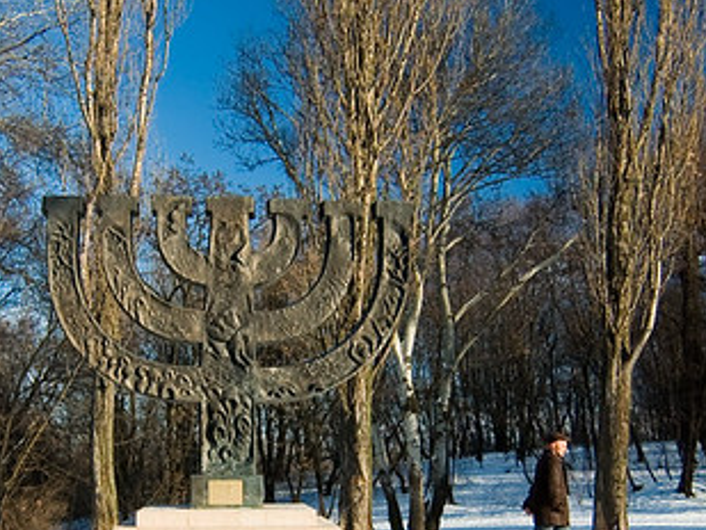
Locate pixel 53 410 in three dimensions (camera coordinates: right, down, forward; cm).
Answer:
(-772, 373, 2537)

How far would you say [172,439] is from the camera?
2652 centimetres

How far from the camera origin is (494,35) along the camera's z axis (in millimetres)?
22715

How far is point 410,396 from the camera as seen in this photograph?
18.9 meters

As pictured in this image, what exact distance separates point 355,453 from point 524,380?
21333mm

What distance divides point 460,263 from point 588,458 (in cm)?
969

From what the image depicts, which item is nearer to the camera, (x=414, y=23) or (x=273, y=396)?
(x=273, y=396)

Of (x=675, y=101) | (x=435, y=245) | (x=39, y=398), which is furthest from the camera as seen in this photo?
(x=39, y=398)

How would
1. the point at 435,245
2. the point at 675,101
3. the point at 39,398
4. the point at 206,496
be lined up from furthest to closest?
the point at 39,398 → the point at 435,245 → the point at 675,101 → the point at 206,496

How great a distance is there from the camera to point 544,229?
26.2 m

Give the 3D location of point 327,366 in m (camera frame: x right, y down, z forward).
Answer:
(-0.19, 0.76, 7.52)

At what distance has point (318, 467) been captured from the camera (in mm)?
25007

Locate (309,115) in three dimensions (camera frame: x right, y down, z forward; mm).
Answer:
(-824, -2654, 18824)

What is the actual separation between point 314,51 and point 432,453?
37.0ft

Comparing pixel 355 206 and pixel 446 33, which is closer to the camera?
pixel 355 206

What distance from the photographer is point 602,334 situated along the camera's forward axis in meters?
15.9

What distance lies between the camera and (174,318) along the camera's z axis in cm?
746

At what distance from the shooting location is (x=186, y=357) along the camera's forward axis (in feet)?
84.7

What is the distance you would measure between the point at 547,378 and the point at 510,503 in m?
14.1

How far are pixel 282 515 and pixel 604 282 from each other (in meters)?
10.4

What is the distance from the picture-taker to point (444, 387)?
21410mm

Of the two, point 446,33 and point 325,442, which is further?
point 325,442

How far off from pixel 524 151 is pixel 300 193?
20.6ft
